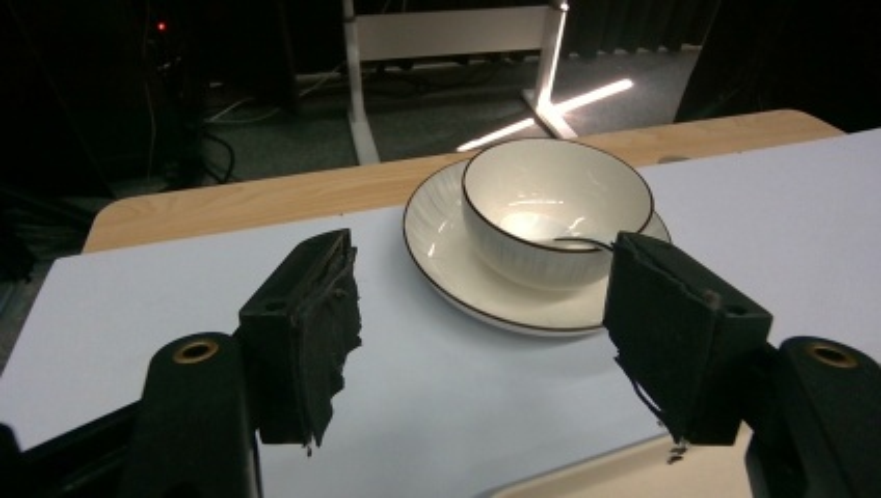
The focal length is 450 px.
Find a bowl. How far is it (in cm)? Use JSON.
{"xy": [555, 194], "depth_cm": 32.0}
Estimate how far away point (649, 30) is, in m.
2.305
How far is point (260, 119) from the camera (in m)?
1.784
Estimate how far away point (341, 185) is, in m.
0.425
